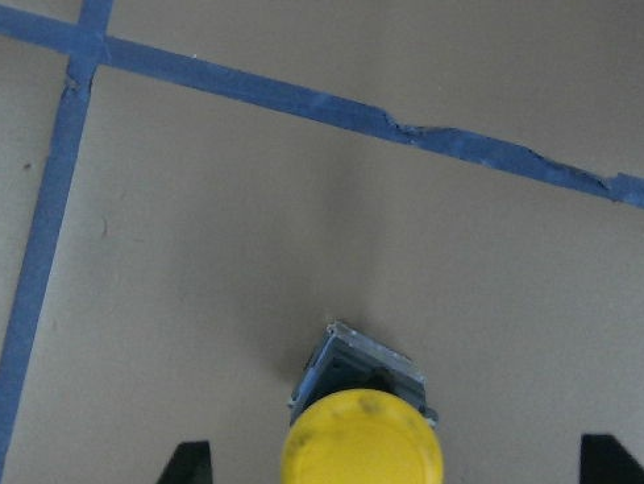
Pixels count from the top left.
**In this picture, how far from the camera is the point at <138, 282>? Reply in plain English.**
The range from the camera to the point at <138, 282> is 22 cm.

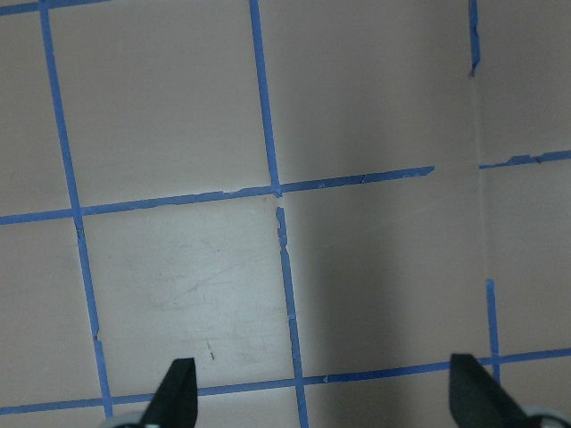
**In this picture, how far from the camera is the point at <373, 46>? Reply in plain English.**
The range from the camera to the point at <373, 46> is 47 cm.

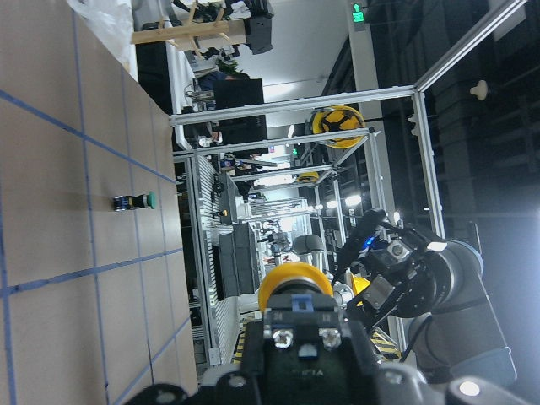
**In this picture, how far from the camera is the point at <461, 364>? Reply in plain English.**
The range from the camera to the point at <461, 364> is 49 cm.

